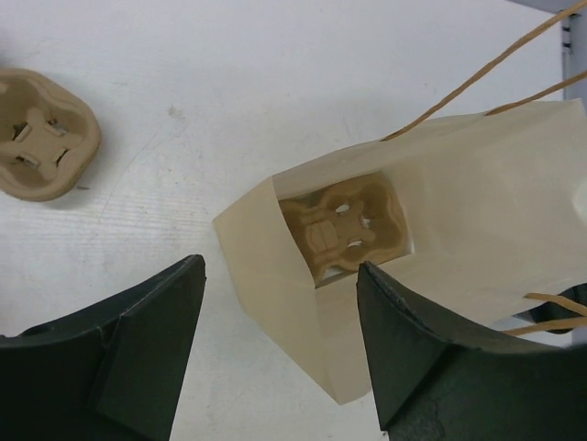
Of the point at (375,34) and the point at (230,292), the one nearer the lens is the point at (230,292).
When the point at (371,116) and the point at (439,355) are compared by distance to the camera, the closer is the point at (439,355).
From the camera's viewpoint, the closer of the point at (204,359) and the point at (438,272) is the point at (438,272).
